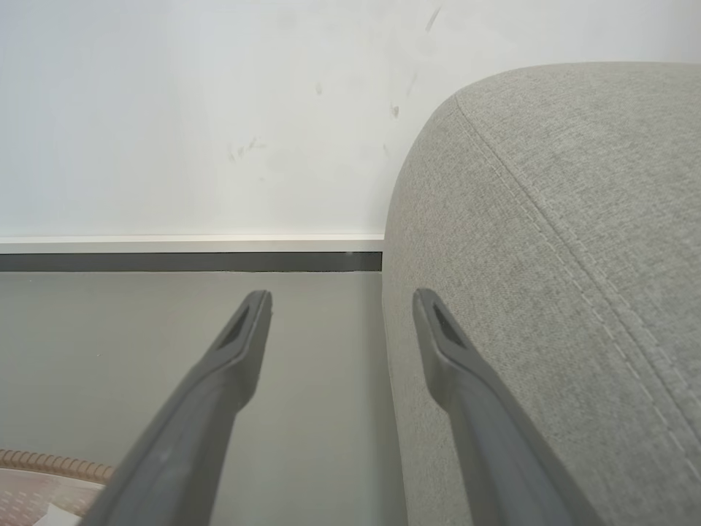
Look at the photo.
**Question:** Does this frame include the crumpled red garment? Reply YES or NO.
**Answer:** NO

**Question:** Between point [620, 242] and point [350, 108], how much farther out is the latter?
**Answer:** 0.31 m, approximately.

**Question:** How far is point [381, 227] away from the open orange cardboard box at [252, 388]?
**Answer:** I can't tell, because I don't see any open orange cardboard box.

**Question:** Find a dark baseboard and give the pixel.
**Answer:** [136, 261]

**Question:** I'd like the distance from the camera to the seat at [616, 255].
**Answer:** The camera is 0.11 m from the seat at [616, 255].

